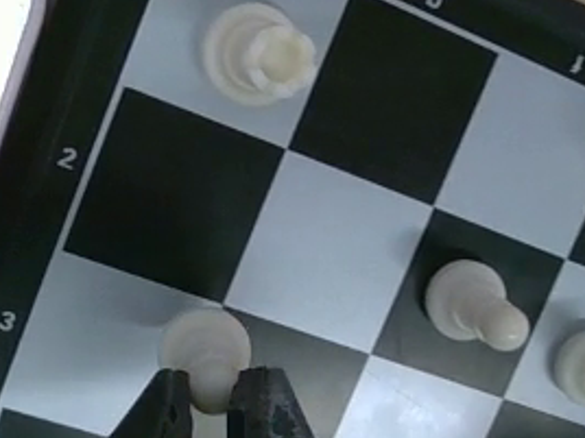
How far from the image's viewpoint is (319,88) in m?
0.172

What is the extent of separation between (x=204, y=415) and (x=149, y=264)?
0.185 ft

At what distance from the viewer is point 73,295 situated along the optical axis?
0.169 metres

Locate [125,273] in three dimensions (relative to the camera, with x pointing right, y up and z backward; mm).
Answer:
(-30, -10, -170)

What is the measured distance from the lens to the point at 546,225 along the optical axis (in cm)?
18.8

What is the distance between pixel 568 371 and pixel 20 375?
0.109m

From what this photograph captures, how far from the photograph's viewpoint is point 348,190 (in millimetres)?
177

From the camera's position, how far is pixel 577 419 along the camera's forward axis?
20.0 cm

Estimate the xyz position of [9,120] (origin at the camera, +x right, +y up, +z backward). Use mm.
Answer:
(-45, 16, -150)

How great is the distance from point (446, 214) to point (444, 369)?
0.105 ft

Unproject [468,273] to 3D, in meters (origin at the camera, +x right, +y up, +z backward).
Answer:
(0.033, -0.010, -0.180)

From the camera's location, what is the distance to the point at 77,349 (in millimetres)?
171

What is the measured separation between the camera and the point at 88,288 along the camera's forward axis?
0.169m

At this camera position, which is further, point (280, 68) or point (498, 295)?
point (498, 295)

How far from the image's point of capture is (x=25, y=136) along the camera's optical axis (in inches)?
6.37

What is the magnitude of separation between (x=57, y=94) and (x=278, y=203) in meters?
0.044

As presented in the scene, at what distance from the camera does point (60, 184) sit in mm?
164

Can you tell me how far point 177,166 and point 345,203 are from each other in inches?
1.28

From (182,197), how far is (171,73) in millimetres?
22
